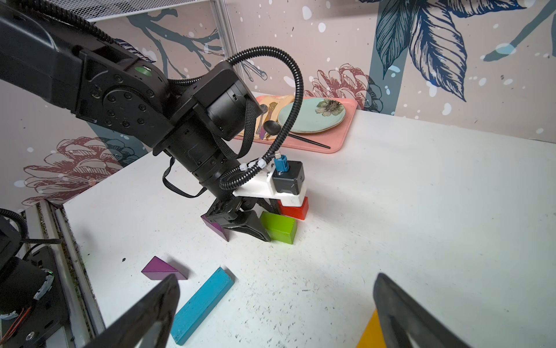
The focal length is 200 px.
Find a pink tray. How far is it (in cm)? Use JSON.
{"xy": [333, 137], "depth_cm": 51.1}
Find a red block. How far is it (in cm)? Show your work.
Location: (296, 214)
Endpoints: (280, 211), (308, 207)
Apparent span = √((308 − 280)² + (211 − 207)²) = 28 px
True span ≈ 5.2 cm
Distance = focal length × true span ÷ apparent span = 200 × 5.2 ÷ 28 = 37.1 cm
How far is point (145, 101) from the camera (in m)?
0.186
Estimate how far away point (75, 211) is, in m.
0.470
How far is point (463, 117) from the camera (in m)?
0.477
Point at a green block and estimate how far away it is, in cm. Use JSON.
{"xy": [281, 226], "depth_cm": 31.6}
